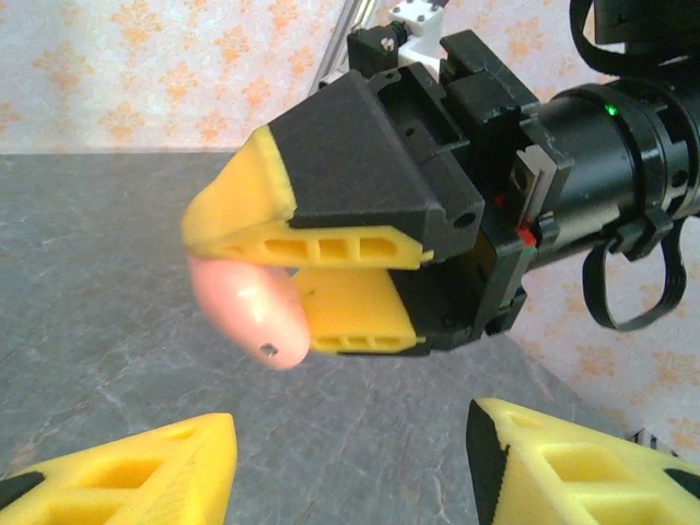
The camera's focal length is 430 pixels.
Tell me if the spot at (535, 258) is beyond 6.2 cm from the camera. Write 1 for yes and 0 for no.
1

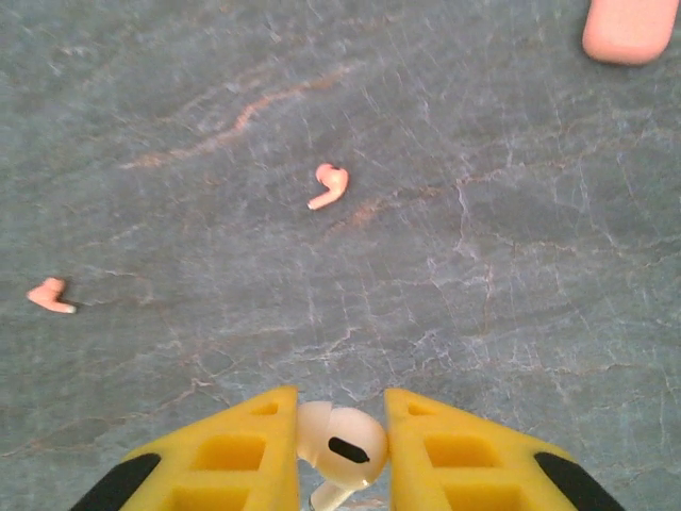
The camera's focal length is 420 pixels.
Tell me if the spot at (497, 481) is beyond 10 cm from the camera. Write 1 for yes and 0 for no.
0

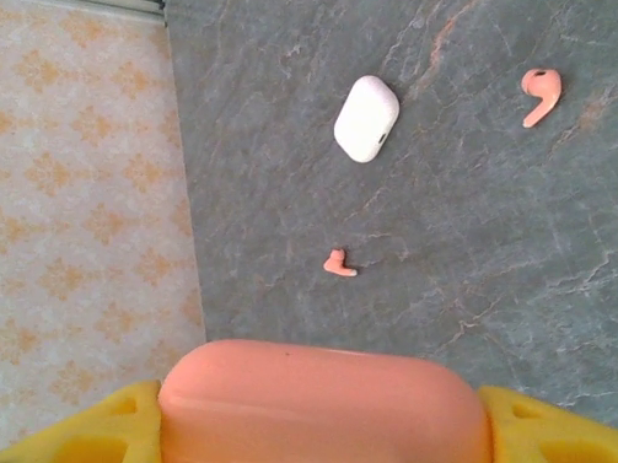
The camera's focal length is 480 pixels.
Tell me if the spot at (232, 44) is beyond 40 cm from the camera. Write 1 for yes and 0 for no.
1

